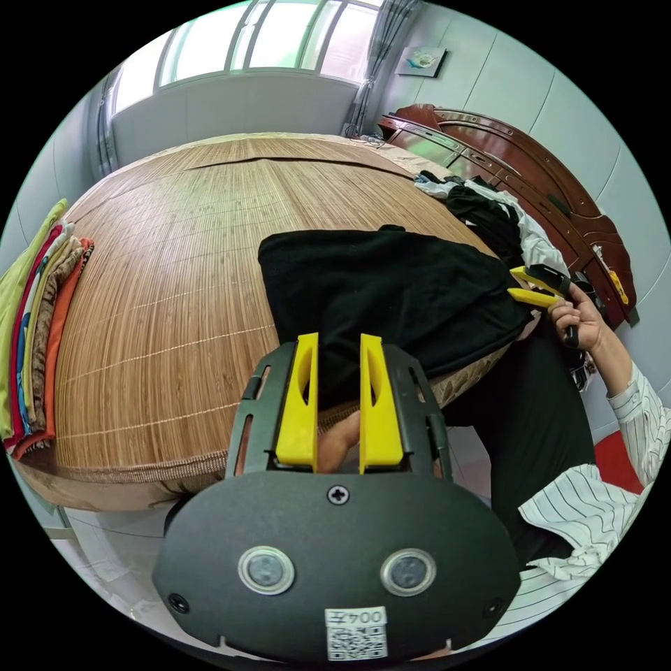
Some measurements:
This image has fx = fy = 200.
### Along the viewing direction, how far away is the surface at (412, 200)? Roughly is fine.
Around 59 cm

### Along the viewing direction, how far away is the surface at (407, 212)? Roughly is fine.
Around 50 cm

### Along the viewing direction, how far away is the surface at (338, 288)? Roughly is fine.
Around 25 cm

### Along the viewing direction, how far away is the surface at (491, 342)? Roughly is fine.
Around 29 cm

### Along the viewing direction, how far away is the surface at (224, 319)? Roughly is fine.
Around 21 cm

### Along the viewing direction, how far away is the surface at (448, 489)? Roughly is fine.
Around 4 cm

